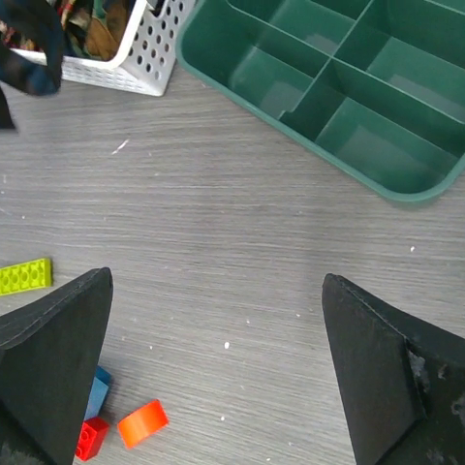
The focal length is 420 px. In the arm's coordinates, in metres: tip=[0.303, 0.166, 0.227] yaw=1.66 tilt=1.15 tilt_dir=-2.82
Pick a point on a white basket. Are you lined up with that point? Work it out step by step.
White basket: pixel (136, 72)
Spot straight below the gripper: (338, 305)
Gap right in the image ≈ -0.161 m
Gap up in the image ≈ 0.214 m
Image right, in the arm's axes = (cos(yaw), sin(yaw)) = (cos(1.66), sin(1.66)) = (-0.089, 0.996)
Image up, in the arm's axes = (-sin(yaw), cos(yaw)) = (-0.996, -0.089)
Move = gap right × image right + gap up × image up = -0.161 × (-0.089, 0.996) + 0.214 × (-0.996, -0.089) = (-0.199, -0.179) m
New position = tip + move = (0.303, 0.166) + (-0.199, -0.179) = (0.104, -0.013) m
Distance to move = √((-0.199)² + (-0.179)²) = 0.268 m
Lined up (within 0.02 m)? 0.268 ≥ 0.02, so no
